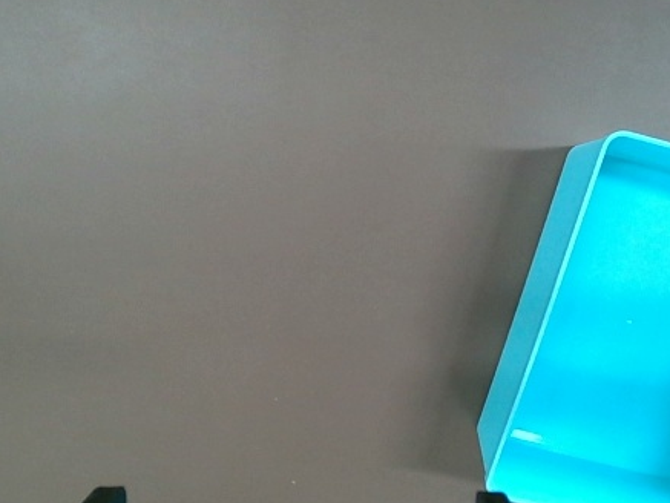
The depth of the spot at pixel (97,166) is 563 millimetres.
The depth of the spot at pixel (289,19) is 535 millimetres.
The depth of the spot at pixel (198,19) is 538 millimetres.
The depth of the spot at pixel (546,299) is 462 millimetres.
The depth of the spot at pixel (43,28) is 544 millimetres.
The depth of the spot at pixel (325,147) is 552 millimetres.
